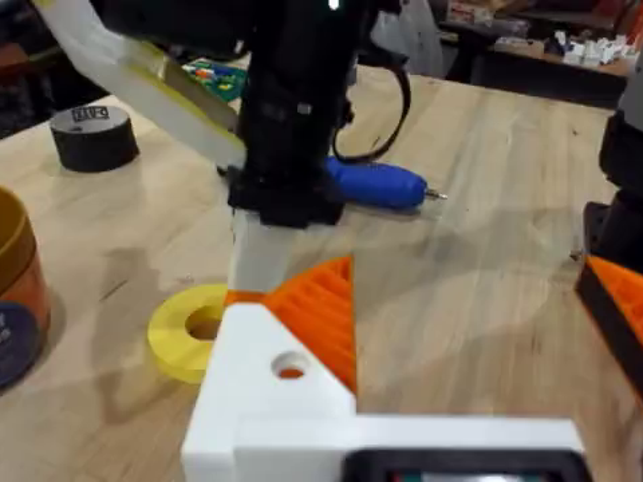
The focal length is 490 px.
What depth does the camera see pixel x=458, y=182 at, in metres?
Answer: Approximately 0.595 metres
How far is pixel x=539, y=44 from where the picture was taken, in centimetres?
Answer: Approximately 161.2 centimetres
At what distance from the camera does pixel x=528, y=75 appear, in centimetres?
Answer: Approximately 164.0 centimetres
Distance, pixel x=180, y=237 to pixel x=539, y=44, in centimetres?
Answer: Approximately 157.1 centimetres
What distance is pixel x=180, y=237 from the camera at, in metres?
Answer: Approximately 0.486 metres
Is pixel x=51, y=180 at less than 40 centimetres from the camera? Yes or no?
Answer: No
